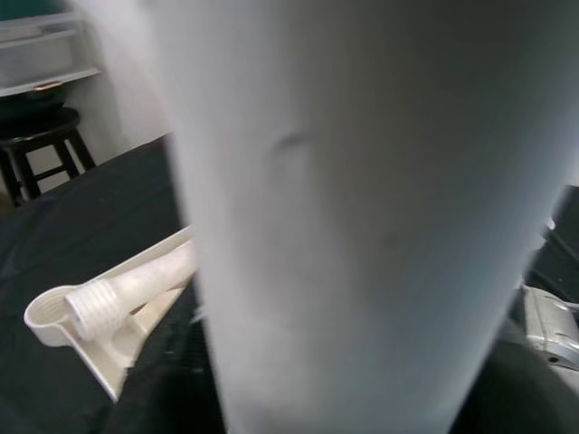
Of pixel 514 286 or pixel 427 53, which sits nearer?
pixel 427 53

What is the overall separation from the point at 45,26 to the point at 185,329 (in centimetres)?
115.0

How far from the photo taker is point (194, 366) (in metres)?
0.07

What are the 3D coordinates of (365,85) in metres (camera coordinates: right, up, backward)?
(0.009, 0.016, -0.043)

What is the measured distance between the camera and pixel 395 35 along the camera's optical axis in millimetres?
41

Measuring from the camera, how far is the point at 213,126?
0.173ft

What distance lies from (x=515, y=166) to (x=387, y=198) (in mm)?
17

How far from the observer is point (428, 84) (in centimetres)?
4.2

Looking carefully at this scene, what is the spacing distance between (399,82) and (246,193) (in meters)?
0.03

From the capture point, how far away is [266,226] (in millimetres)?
54

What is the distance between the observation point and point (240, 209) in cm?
5.5

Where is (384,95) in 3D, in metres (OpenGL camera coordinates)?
(0.011, 0.015, -0.043)

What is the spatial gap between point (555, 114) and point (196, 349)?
0.07m

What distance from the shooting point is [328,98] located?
0.146 feet

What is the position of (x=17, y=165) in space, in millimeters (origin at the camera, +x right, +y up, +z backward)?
(-736, 149, -981)

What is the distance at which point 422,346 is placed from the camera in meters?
0.06

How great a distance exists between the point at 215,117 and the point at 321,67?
0.055ft

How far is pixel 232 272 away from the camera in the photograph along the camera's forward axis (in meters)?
0.06
